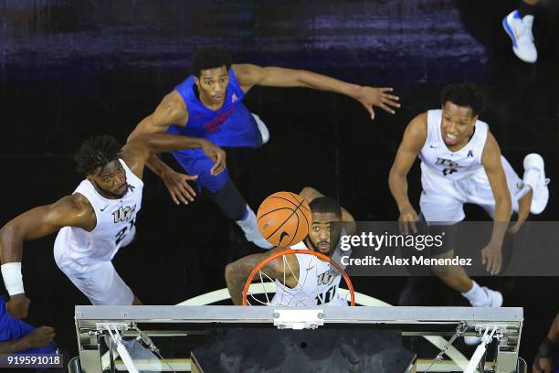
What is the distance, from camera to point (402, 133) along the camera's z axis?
566 inches

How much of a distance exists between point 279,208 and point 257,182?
1.93 m

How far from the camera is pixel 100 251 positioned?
14.0 metres

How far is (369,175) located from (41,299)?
8.37 feet

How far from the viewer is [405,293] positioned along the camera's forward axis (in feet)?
46.6

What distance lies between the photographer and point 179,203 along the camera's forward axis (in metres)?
14.4

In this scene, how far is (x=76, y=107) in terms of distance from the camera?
14531 mm

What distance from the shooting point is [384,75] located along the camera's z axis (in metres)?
14.6

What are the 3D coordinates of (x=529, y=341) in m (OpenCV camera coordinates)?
(1.80, 1.11, 14.09)

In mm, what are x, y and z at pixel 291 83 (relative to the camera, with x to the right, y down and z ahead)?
(91, -762, 14516)

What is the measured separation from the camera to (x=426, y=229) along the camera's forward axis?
14195mm

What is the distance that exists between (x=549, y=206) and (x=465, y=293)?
2.91 feet

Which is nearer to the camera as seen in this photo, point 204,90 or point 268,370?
point 268,370

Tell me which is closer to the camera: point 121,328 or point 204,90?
point 121,328

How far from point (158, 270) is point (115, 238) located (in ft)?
1.54

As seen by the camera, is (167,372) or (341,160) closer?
(167,372)

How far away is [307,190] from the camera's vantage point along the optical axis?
14.2 metres

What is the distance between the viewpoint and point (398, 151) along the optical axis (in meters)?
14.3

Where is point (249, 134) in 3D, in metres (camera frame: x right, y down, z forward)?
(-0.22, -0.38, 14.44)

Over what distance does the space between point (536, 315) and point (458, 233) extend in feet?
2.67

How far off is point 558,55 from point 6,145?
414 cm
